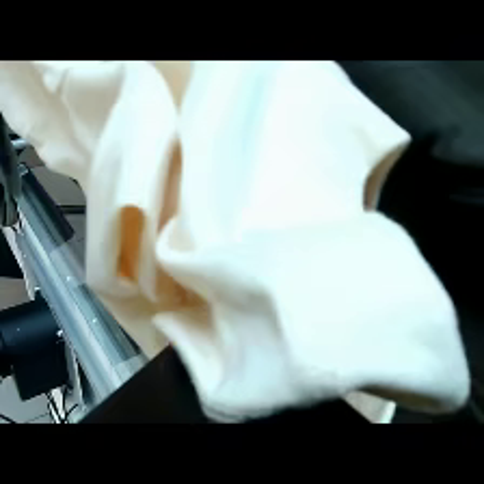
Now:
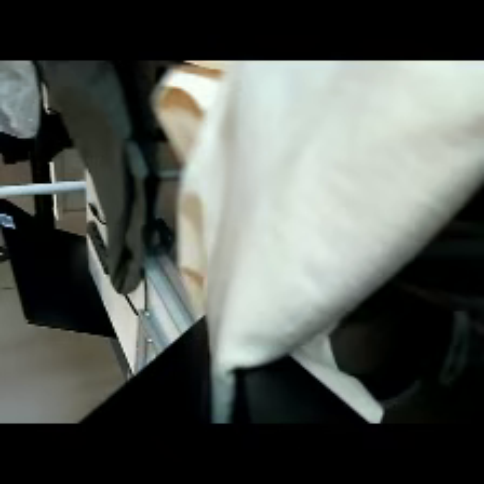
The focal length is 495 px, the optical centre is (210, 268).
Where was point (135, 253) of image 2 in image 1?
[2, 183]
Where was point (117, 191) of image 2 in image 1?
out of view
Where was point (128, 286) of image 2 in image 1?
[10, 217]
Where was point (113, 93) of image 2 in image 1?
out of view
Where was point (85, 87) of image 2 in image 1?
out of view
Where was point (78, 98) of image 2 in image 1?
out of view
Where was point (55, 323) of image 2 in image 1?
out of view
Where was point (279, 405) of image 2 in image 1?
on the gripper
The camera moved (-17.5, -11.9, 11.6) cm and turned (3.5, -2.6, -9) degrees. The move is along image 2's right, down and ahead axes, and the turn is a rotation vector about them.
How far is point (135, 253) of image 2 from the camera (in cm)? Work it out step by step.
Same point in image 1: (2, 183)
Lens distortion: small
With the camera's turn undone = (2, 183) rotated by (-3.5, 2.6, 9) degrees = (43, 186)
Shift in x = 43 - 135 = -92 px
Pixels from centre = 43 - 210 = -167 px
Depth = (focal length × move right - pixels from centre × move ahead) / shift = (495 × (-17.5) - (-167) × 11.6) / (-92) = (-8662.5 - (-1937.2)) / (-92) = -6725.3 / (-92) = 73.1 cm
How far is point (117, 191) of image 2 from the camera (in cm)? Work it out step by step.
Same point in image 1: out of view, so can't triangulate
Depth by eye ≈ 70.0 cm
